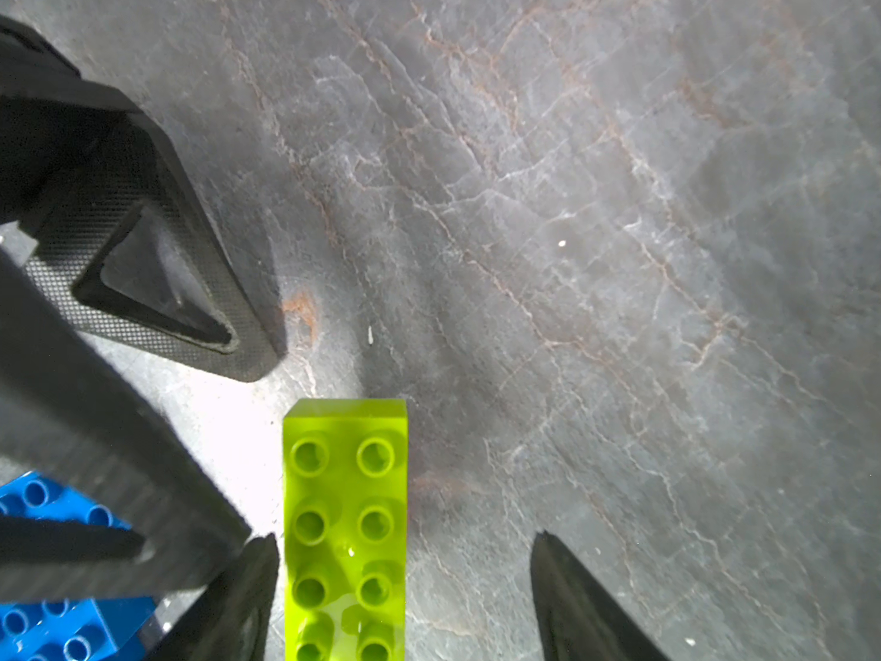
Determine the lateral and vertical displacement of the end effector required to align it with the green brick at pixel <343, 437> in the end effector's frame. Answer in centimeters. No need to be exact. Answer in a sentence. Depth aside, aligning with the green brick at pixel <343, 437> needs a move of 2 centimetres to the left and 2 centimetres up.
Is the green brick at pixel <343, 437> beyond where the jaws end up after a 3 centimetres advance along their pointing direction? No
